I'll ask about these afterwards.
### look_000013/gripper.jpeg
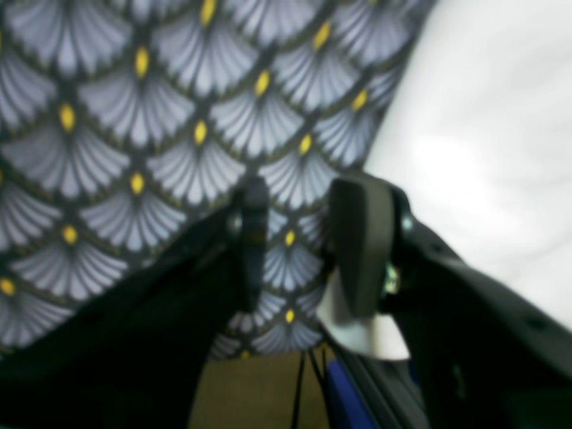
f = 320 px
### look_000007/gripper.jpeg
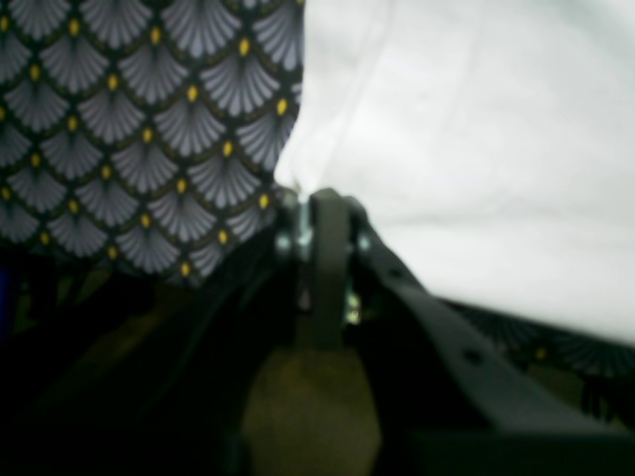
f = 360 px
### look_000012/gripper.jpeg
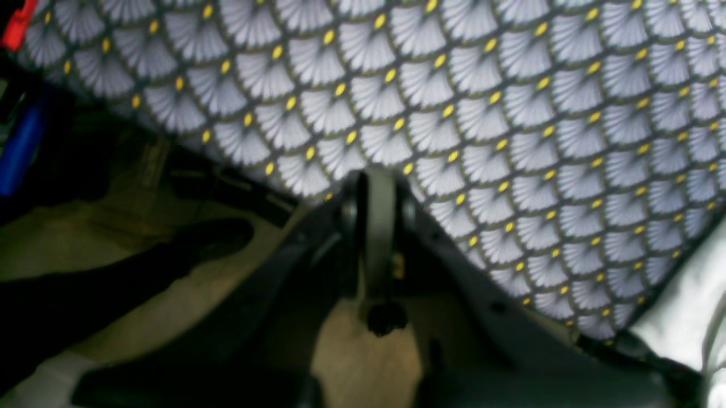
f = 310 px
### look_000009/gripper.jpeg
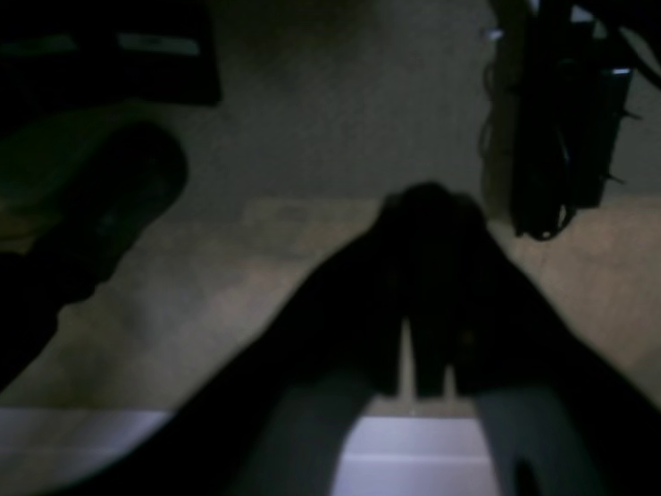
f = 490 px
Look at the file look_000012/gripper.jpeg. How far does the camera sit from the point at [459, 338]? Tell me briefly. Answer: The camera is 69 millimeters from the point at [459, 338].
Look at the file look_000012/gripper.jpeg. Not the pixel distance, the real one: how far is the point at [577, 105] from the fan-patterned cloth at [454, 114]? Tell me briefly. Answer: About 72 millimeters, straight-line.
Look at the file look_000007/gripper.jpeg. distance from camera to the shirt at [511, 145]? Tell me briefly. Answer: The depth is 129 millimeters.
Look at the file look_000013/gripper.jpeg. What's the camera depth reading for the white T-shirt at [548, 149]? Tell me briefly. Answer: I'd estimate 132 millimeters.
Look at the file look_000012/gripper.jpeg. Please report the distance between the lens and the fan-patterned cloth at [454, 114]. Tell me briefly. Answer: That's 178 millimeters.
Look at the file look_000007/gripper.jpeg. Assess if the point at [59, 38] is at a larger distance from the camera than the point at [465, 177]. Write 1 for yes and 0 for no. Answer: 1
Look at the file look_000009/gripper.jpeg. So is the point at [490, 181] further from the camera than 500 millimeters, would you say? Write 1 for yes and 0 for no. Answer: 1
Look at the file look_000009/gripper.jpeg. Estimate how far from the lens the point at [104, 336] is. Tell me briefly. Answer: Looks like 1137 millimeters.
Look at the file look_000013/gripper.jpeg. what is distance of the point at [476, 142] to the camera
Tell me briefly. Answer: Approximately 125 millimeters.
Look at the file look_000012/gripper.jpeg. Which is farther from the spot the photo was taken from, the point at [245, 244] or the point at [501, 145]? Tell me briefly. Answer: Farther: the point at [245, 244]
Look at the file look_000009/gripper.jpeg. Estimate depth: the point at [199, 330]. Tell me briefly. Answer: Roughly 1070 millimeters from the viewpoint.
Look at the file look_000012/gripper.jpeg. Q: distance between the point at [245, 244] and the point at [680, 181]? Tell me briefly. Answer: About 1030 millimeters.
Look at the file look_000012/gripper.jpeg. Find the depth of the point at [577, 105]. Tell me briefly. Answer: Its depth is about 178 millimeters.
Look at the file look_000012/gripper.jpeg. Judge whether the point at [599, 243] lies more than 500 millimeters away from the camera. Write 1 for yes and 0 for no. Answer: 0
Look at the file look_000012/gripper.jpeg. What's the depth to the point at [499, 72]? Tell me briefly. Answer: Depth: 172 millimeters.
